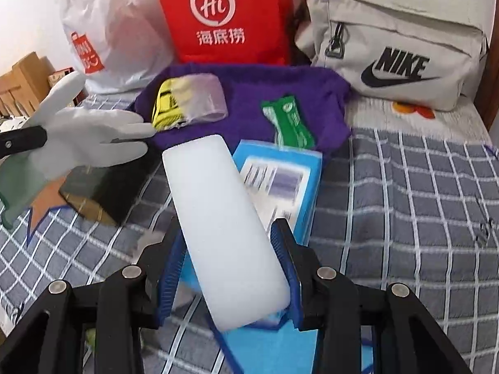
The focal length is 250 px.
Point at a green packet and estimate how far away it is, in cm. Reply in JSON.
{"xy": [282, 112], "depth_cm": 36.4}
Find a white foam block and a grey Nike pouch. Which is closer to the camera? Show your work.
White foam block: at (239, 272), depth: about 8.0 cm
Grey Nike pouch: at (399, 47), depth: about 29.6 cm
Compare the depths: 8.0 < 29.6
Closer to the camera: white foam block
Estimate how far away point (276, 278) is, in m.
0.078
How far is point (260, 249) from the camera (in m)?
0.084
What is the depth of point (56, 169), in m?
0.184
